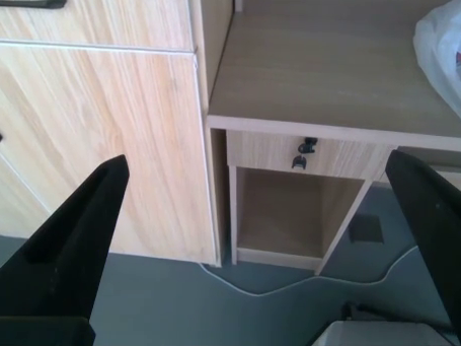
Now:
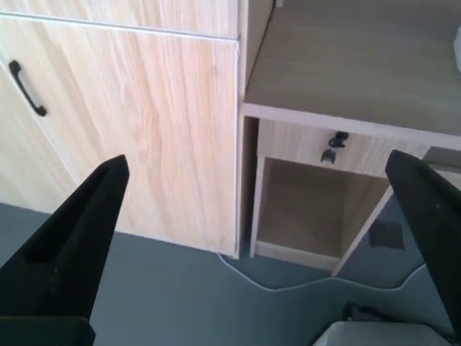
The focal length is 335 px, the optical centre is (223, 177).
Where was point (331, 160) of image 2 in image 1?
[302, 166]
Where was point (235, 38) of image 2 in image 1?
[191, 50]
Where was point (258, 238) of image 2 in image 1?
[239, 245]
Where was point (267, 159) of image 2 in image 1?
[239, 168]
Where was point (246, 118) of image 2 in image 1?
[212, 130]
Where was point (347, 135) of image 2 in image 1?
[315, 140]
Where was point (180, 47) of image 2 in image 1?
[136, 62]
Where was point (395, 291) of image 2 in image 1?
[378, 284]
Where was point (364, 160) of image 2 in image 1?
[335, 164]
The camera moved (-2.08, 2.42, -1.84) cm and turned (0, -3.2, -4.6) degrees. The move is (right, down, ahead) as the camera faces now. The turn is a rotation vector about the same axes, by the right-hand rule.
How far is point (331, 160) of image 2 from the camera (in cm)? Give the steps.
Match in image 1: (302, 166)
Lens distortion: small
With the camera's turn undone = (302, 166) rotated by (0, 3.2, 4.6) degrees = (323, 173)
Parallax in y = 173 − 160 = 13 px
Pixels from centre = 173 − 177 = -4 px
Depth = (focal length × move down − pixels from centre × move ahead) ÷ parallax = (335 × 2.42 − (-4) × (-1.84)) ÷ 13 = (810.7 − 7.36) ÷ 13 = 803.34 ÷ 13 = 61.8 cm
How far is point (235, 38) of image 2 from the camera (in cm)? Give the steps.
Match in image 1: (191, 50)
Lens distortion: small
With the camera's turn undone = (191, 50) rotated by (0, 3.2, 4.6) degrees = (220, 49)
Parallax in x = 220 − 235 = -15 px
Pixels from centre = 220 − 223 = -3 px
Depth = (focal length × move right − pixels from centre × move ahead) ÷ parallax = (335 × (-2.08) − (-3) × (-1.84)) ÷ (-15) = (-696.8 − 5.52) ÷ (-15) = -702.32 ÷ (-15) = 46.8 cm
